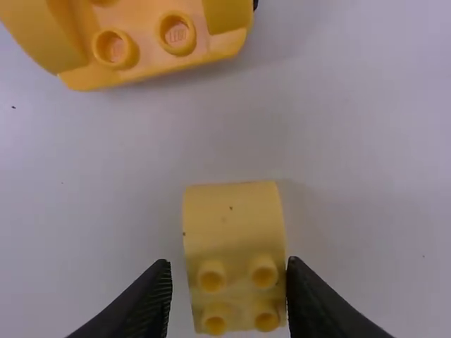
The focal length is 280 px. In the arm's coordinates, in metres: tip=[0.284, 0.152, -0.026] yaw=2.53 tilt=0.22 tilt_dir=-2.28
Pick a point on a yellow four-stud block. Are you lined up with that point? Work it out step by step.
Yellow four-stud block: at (234, 236)
Going straight down, the gripper lands at: (228, 273)
Offset right in the image ≈ 0.001 m
Offset up in the image ≈ 0.018 m
Image right, in the arm's axes = (cos(yaw), sin(yaw)) = (cos(2.53), sin(2.53)) = (-0.819, 0.574)
Image up, in the arm's axes = (-sin(yaw), cos(yaw)) = (-0.574, -0.819)
Move = offset right × image right + offset up × image up = 0.001 × (-0.819, 0.574) + 0.018 × (-0.574, -0.819) = (-0.011, -0.014) m
Goal = tip + move = (0.284, 0.152) + (-0.011, -0.014) = (0.273, 0.138) m
Distance to move = √((-0.011)² + (-0.014)²) = 0.018 m
Lined up (within 0.02 m)? 0.018 < 0.02, so yes
